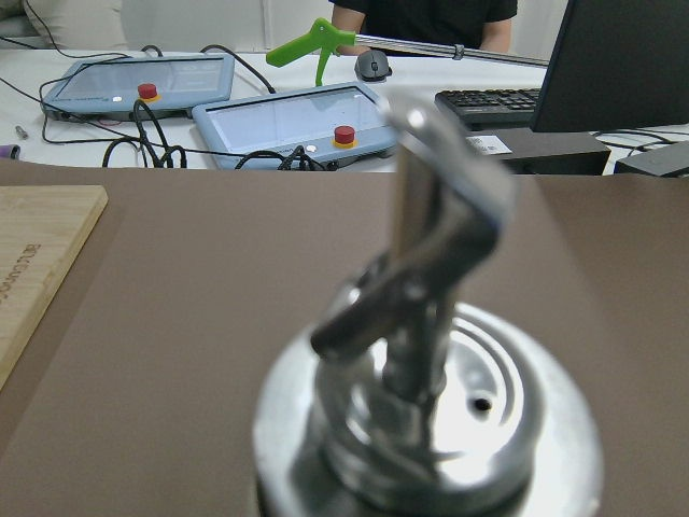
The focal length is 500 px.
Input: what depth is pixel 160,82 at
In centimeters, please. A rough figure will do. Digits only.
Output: 86
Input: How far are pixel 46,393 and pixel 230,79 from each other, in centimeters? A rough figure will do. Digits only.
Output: 71
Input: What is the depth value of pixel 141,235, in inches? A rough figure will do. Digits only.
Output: 16
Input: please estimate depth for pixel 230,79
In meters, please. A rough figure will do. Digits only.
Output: 0.88
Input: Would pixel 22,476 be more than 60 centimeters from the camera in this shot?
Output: no
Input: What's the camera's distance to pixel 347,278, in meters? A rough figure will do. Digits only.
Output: 0.37
